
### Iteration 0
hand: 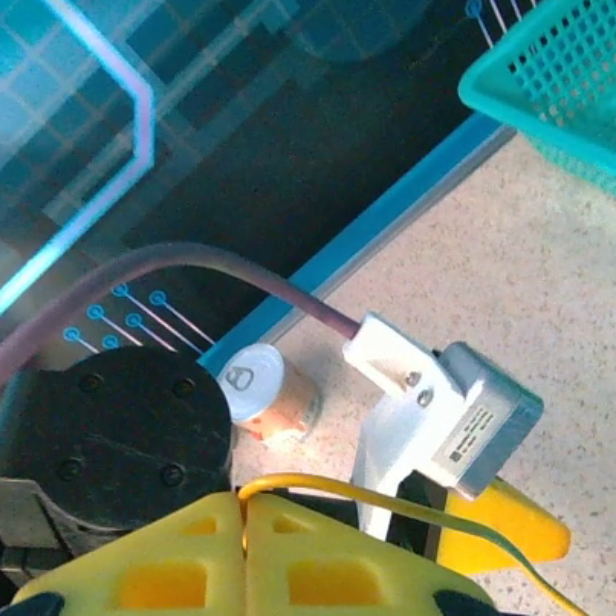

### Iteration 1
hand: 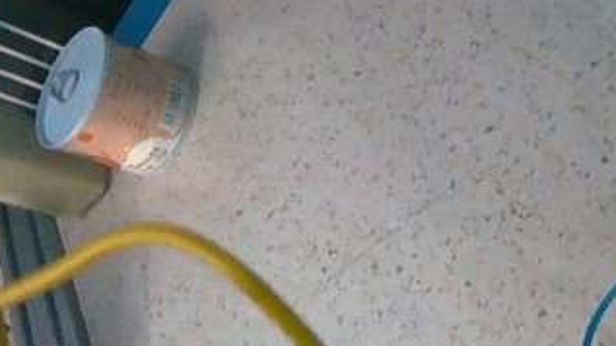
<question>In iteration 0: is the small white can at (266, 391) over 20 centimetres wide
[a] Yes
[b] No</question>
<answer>b</answer>
